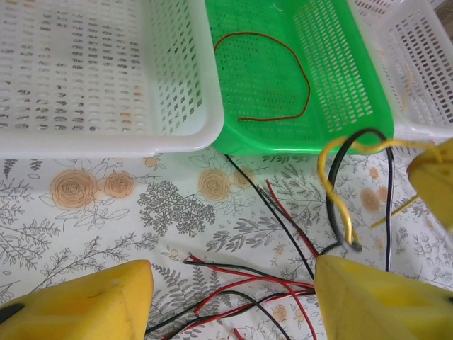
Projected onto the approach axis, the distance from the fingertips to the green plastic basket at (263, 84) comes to 36.6 centimeters.
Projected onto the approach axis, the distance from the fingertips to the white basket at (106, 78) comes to 26.2 centimeters.
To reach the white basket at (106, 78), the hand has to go left.
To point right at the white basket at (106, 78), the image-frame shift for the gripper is up.
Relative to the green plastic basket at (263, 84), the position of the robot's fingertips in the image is lower.
